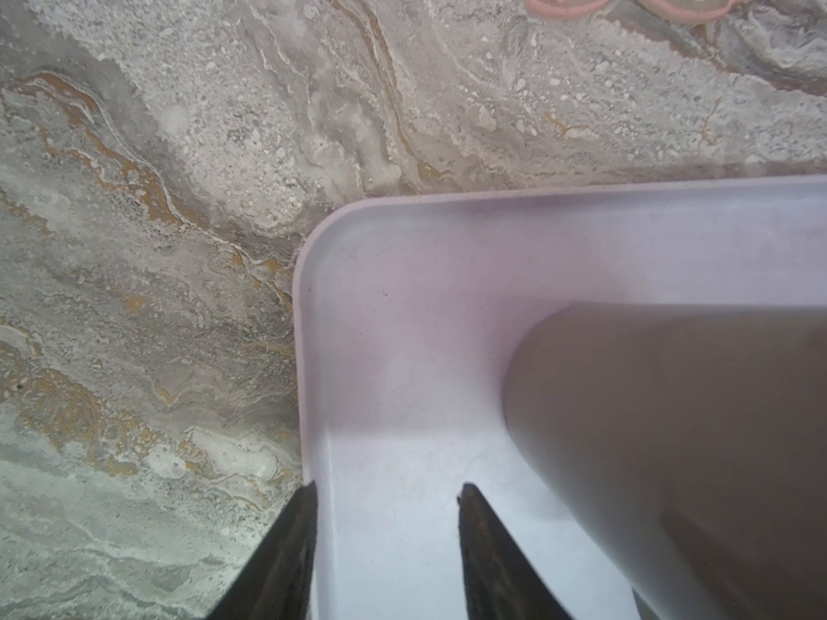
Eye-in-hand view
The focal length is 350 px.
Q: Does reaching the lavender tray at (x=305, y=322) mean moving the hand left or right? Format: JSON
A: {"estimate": "left"}
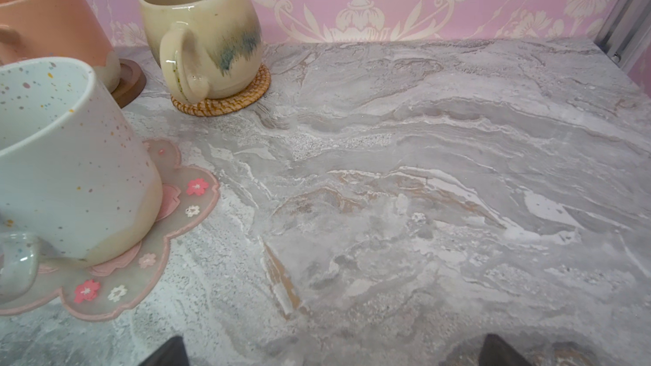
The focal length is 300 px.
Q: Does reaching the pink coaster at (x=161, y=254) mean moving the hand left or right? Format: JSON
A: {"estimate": "left"}
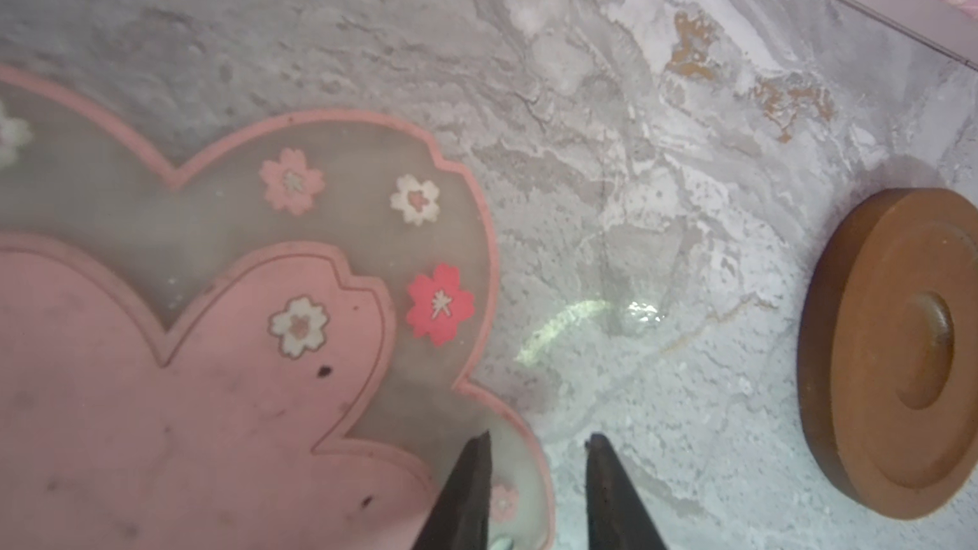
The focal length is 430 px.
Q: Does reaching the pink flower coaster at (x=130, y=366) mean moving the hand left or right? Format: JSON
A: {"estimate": "left"}
